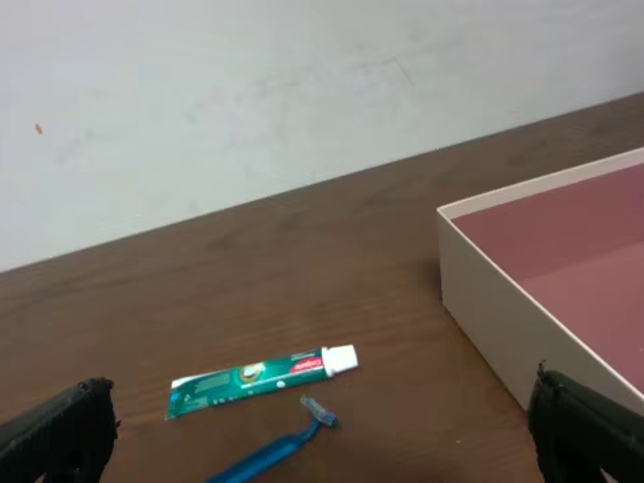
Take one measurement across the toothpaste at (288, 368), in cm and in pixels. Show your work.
Real size ≈ 14.2 cm
Edges: (170, 399), (355, 352)
Apparent size = sqrt((355 - 170)^2 + (399 - 352)^2) = 191 px
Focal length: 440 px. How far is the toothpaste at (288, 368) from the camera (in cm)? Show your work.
Depth = focal length * real size / apparent size = 440 * 14.2 / 191 = 32.7 cm
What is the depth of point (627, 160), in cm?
33.2
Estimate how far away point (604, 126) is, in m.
0.591
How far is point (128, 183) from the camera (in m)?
0.571
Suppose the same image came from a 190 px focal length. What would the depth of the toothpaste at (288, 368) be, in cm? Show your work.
Depth = focal length * real size / apparent size = 190 * 14.2 / 191 = 14.1 cm
